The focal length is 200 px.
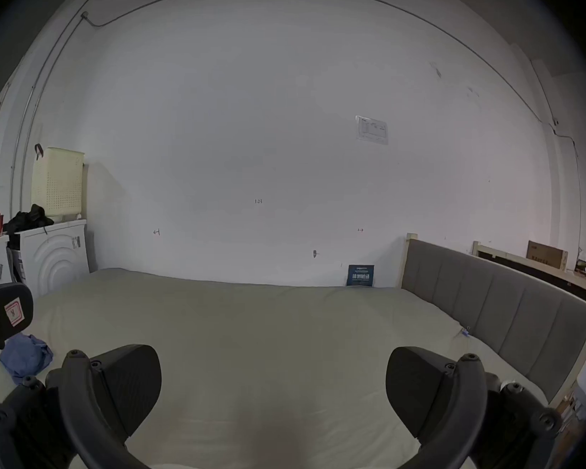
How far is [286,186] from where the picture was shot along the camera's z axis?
1.11 metres

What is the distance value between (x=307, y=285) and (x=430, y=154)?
1266 mm

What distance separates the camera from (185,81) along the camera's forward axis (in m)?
0.95

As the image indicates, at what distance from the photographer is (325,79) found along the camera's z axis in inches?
41.21

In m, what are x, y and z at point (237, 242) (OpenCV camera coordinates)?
(-0.312, 0.043, 1.121)

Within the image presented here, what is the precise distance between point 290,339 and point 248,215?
0.72 m

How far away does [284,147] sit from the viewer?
108.6cm

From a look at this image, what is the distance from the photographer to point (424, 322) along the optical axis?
0.68 metres

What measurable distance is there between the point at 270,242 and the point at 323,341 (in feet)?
2.17

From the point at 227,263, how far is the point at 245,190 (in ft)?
1.42

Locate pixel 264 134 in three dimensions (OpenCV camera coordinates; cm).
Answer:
(-15.4, -57.4, 106.4)

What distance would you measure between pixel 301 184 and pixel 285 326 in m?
0.75

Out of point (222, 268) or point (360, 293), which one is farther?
point (222, 268)

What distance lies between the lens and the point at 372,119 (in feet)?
3.65

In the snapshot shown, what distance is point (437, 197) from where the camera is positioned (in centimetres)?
121.6

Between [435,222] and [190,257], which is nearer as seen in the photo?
[190,257]

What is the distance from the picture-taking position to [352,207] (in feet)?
3.82

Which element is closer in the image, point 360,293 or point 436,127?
point 360,293

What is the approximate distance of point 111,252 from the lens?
104.1 cm

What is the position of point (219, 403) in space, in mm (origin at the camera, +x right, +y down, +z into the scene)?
(-154, 368, 321)

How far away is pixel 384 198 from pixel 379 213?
10.1cm
